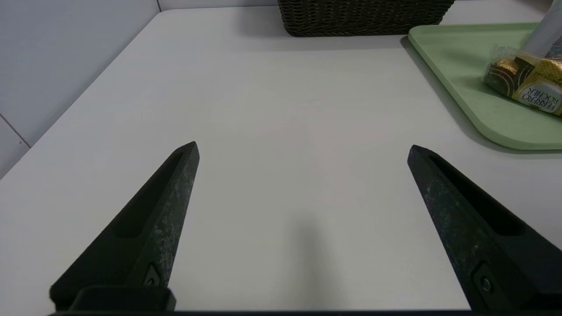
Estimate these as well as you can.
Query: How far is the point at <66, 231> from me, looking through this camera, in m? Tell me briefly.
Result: From the lens, the point at <66, 231> is about 0.204 metres away.
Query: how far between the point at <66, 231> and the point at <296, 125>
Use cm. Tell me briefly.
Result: The real-world distance between the point at <66, 231> and the point at <296, 125> is approximately 20.6 centimetres.
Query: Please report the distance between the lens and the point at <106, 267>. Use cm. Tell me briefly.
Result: In camera coordinates, the point at <106, 267> has a depth of 6.5 centimetres.
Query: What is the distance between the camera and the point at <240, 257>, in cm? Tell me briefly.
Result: Looking through the camera, the point at <240, 257> is about 18.4 centimetres away.
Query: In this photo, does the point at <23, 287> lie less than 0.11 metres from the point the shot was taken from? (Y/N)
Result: N
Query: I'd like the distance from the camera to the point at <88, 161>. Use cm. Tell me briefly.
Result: The estimated depth of the point at <88, 161> from the camera is 25.6 centimetres.
